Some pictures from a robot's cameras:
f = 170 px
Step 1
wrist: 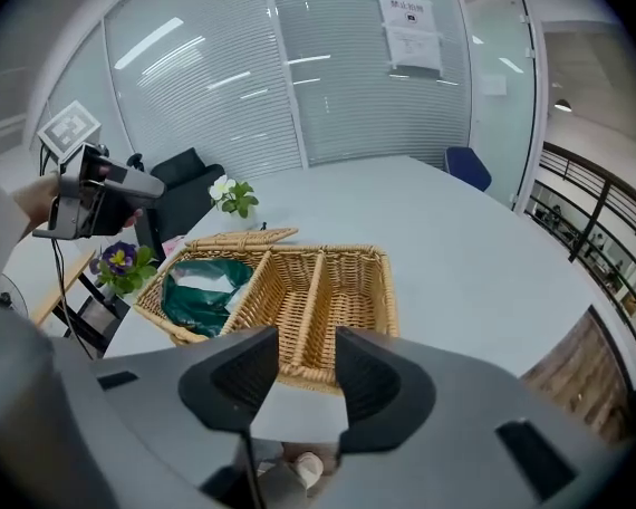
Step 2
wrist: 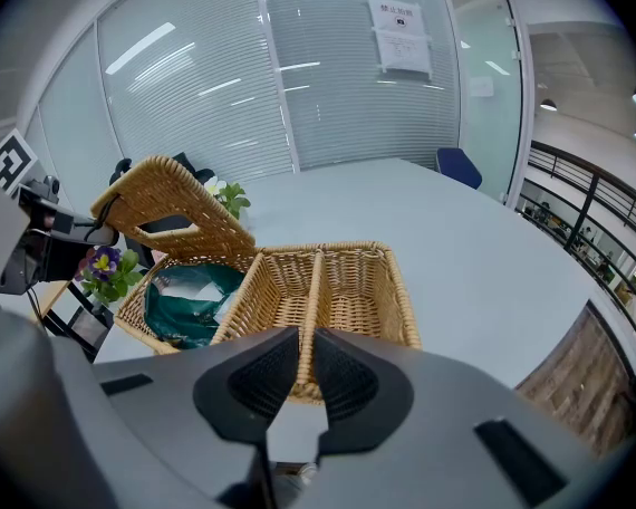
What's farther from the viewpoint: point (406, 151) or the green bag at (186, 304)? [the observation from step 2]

point (406, 151)

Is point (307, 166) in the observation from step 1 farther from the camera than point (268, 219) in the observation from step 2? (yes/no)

yes

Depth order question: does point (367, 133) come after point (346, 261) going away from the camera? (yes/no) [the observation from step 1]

yes

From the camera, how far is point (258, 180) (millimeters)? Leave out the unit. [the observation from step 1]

843

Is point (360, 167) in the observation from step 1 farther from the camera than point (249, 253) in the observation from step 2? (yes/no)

yes

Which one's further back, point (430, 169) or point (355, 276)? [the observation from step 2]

point (430, 169)

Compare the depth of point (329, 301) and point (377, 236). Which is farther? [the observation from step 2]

point (377, 236)

